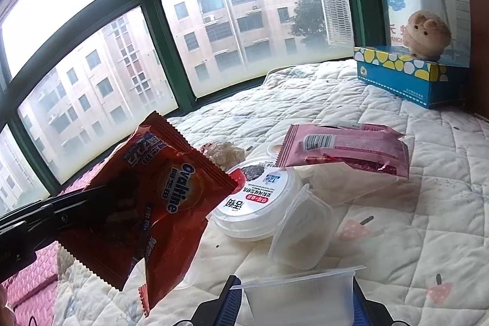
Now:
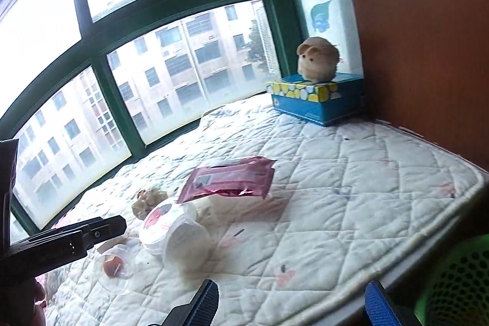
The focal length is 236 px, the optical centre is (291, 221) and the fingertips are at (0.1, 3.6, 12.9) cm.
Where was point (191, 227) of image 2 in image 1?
[317, 203]
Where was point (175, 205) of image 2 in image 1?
[271, 168]
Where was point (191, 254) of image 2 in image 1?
[307, 244]
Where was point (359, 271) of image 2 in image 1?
out of view
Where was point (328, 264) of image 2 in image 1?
[484, 278]
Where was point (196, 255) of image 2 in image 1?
[315, 247]
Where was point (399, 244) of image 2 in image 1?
out of view
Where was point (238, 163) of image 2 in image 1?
[360, 128]
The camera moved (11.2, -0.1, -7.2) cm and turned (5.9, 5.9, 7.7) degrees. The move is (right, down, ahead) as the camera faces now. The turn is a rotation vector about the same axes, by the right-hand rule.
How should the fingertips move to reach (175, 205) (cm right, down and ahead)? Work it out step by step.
In image 1: (271, 168)
Lens distortion: too large to triangulate
Depth ≈ 29.6 cm
Right of the camera ≈ -16.0 cm
Down from the camera ≈ -2.3 cm
From the fingertips = (right, down, depth) - fingertips = (-16.0, -2.3, 29.6) - (0.1, 3.6, 12.9) = (-16.1, -5.9, 16.7) cm
Would the fingertips close on that exact spot? no
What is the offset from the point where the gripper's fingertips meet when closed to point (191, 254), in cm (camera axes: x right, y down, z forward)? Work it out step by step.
In image 1: (307, 244)
Lens distortion: too large to triangulate
Depth ≈ 25.3 cm
Right of the camera ≈ -11.7 cm
Down from the camera ≈ 3.8 cm
From the fingertips = (right, down, depth) - fingertips = (-11.7, 3.8, 25.3) - (0.1, 3.6, 12.9) = (-11.8, 0.2, 12.4) cm
Would the fingertips close on that exact spot? no
